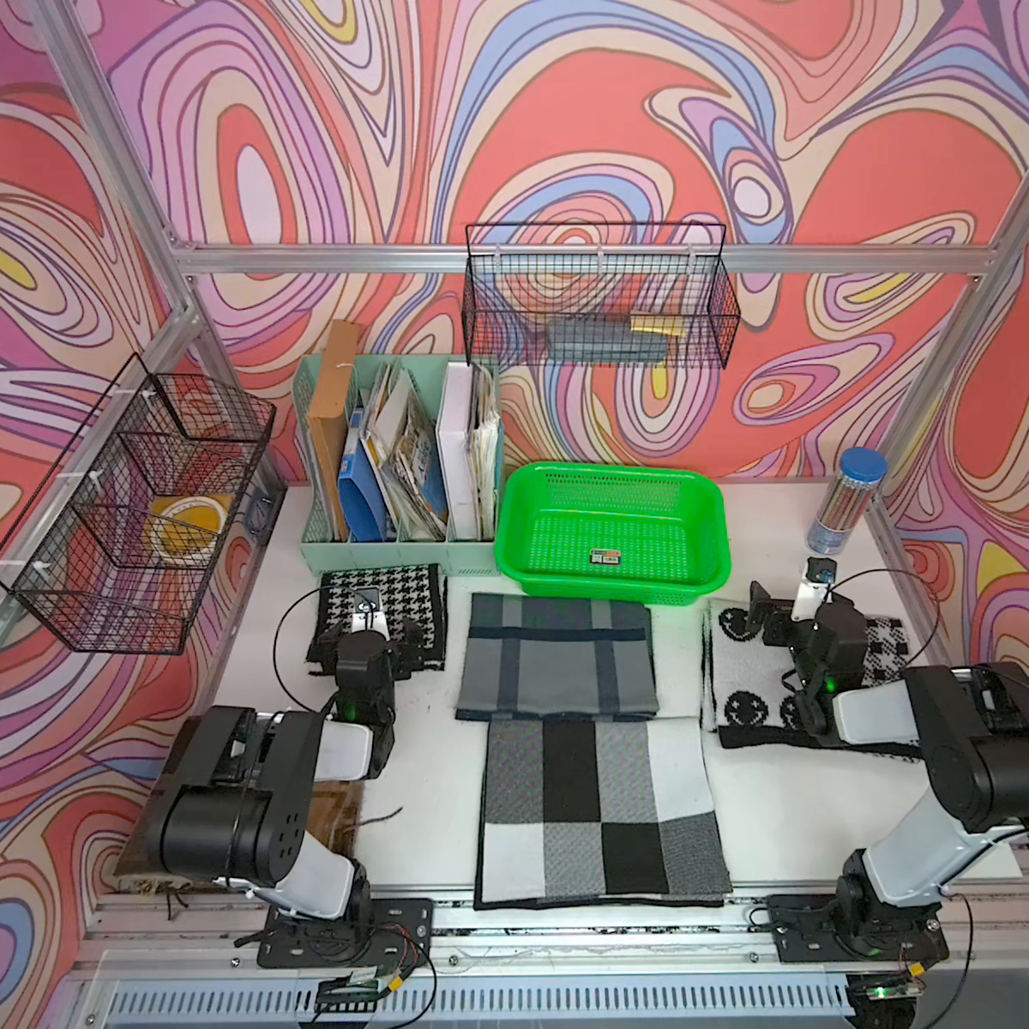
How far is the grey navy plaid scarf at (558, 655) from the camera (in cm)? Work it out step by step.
Opposite edges: (462, 655), (654, 655)
Physical size ≈ 30.0 cm
Apparent size = 654 - 462 = 192 px
Focal length ≈ 630 px
Distance from the camera = focal length * physical size / apparent size = 630 * 30.0 / 192 = 98.4 cm
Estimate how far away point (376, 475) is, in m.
0.996
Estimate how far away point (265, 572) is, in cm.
109.8
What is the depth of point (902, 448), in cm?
117.0
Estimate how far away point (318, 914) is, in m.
0.607
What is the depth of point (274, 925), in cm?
75.0
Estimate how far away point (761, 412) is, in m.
1.151
